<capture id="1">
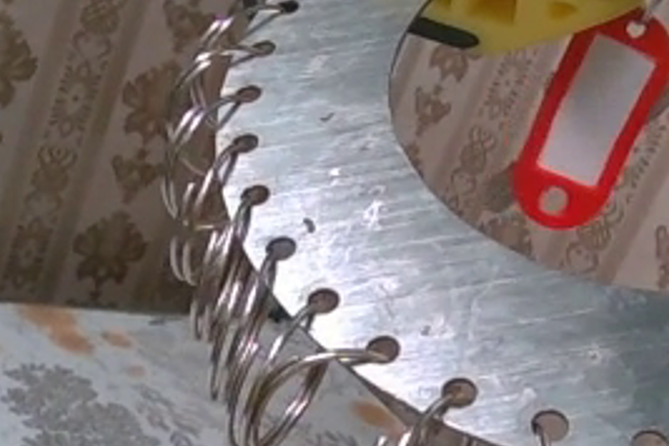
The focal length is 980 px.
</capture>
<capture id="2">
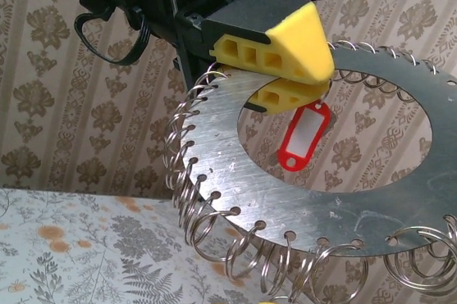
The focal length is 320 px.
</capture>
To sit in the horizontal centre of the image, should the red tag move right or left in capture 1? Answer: Left.
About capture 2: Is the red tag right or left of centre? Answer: Right.
